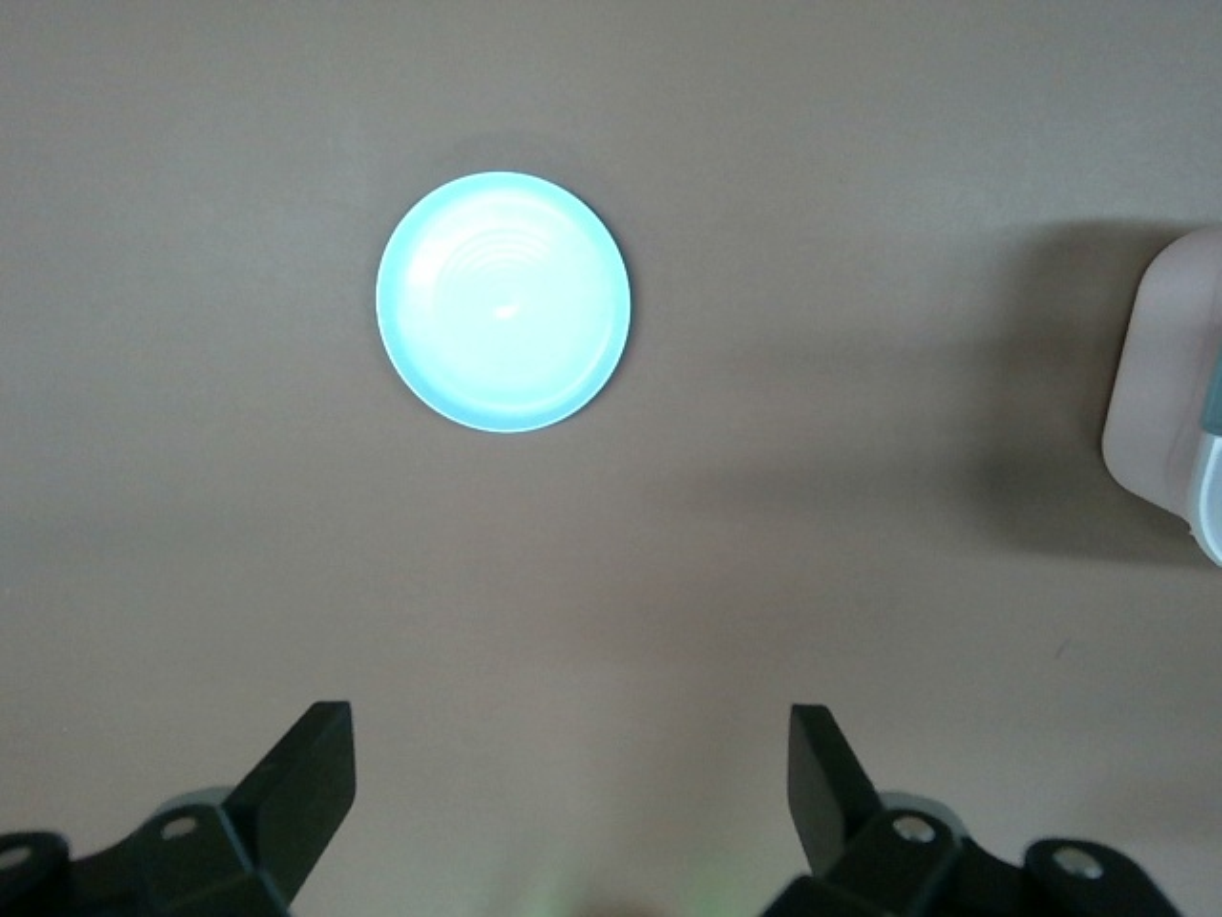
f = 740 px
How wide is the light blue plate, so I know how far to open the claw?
Around 0.184 m, I'd say.
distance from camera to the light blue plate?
Approximately 0.542 m.
